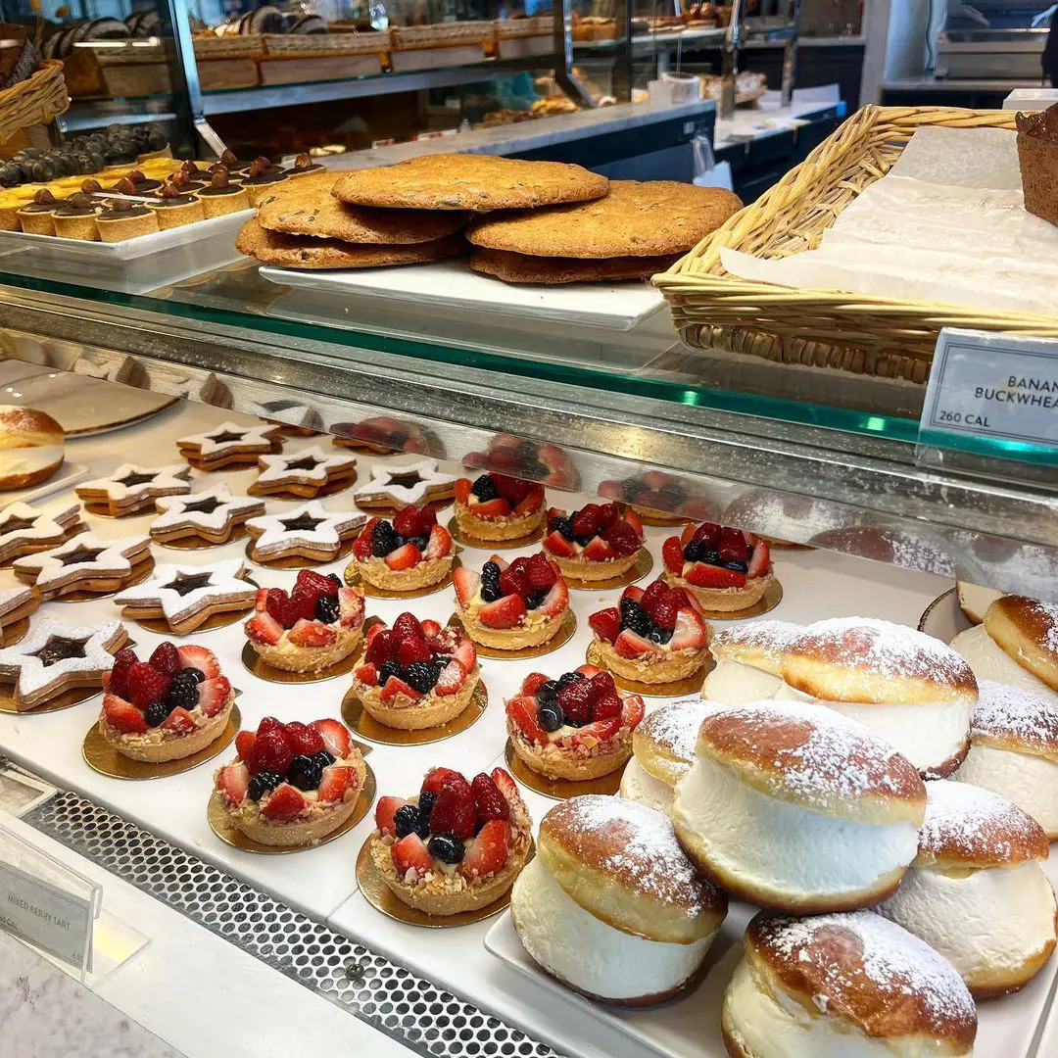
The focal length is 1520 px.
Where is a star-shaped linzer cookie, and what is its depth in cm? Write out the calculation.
Pixel: (84, 565)
Opposite edges: (16, 576), (149, 553)
Apparent size = √((149 - 16)² + (576 - 553)²) = 135 px
Actual size ≈ 9.3 cm
Distance = focal length · actual size / apparent size = 1520 · 9.3 / 135 = 104.7 cm
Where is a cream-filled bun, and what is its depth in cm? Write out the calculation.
Pixel: (798, 807)
Opposite edges: (685, 776), (917, 843)
Apparent size = √((917 - 685)² + (843 - 776)²) = 241 px
Actual size ≈ 9.6 cm
Distance = focal length · actual size / apparent size = 1520 · 9.6 / 241 = 60.5 cm
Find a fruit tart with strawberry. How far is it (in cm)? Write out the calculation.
Pixel: (453, 842)
Opposite edges: (379, 872), (527, 810)
Apparent size = √((527 - 379)² + (872 - 810)²) = 160 px
Actual size ≈ 7.8 cm
Distance = focal length · actual size / apparent size = 1520 · 7.8 / 160 = 74.1 cm
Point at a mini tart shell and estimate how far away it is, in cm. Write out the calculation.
Pixel: (446, 896)
Opposite edges: (386, 884), (519, 873)
Apparent size = √((519 - 386)² + (884 - 873)²) = 133 px
Actual size ≈ 6.5 cm
Distance = focal length · actual size / apparent size = 1520 · 6.5 / 133 = 74.3 cm
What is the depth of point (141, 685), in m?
0.860
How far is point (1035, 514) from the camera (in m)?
0.534
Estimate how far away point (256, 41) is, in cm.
122.2
